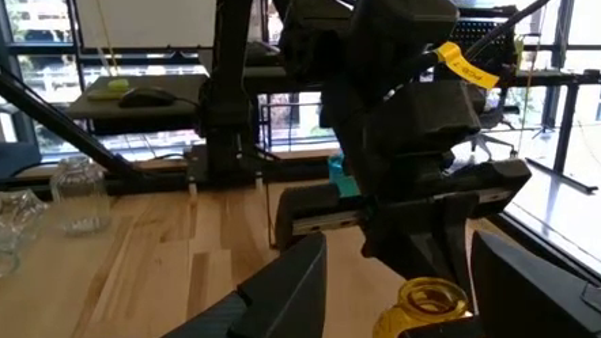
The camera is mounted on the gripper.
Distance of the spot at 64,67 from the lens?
~3.509m.
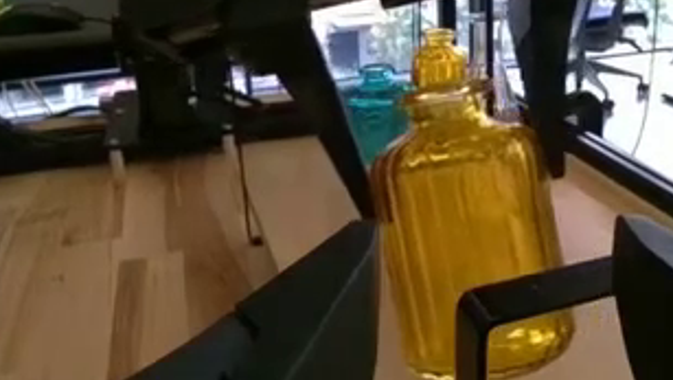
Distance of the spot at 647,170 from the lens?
~0.592m.
